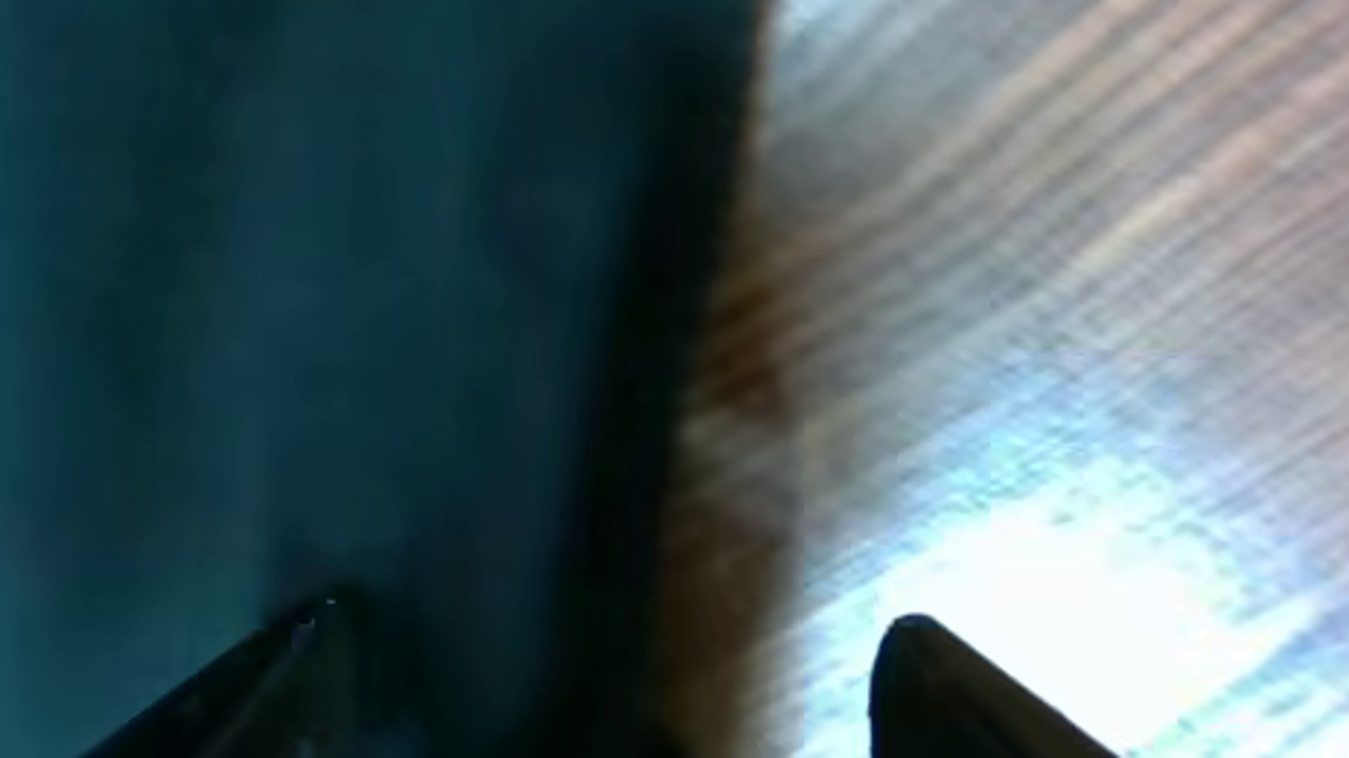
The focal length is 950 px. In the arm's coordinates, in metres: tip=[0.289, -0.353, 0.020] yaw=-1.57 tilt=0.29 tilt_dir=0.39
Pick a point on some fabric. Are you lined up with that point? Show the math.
Fabric: at (214, 86)
Spot straight below the gripper: (637, 546)
Gap right in the picture: about -0.050 m
Gap up in the picture: about 0.056 m
Picture right, in the arm's axes = (cos(yaw), sin(yaw)) = (cos(-1.57), sin(-1.57)) = (0.001, -1.000)
Picture up, in the arm's axes = (-sin(yaw), cos(yaw)) = (1.000, 0.001)
Move = gap right * picture right + gap up * picture up = -0.050 * (0.001, -1.000) + 0.056 * (1.000, 0.001) = (0.056, 0.050) m
Goal = tip + move = (0.289, -0.353) + (0.056, 0.050) = (0.345, -0.303) m
Length of the move = sqrt(0.056^2 + 0.050^2) = 0.075 m
Lined up (within 0.02 m)? 0.075 >= 0.02, so no
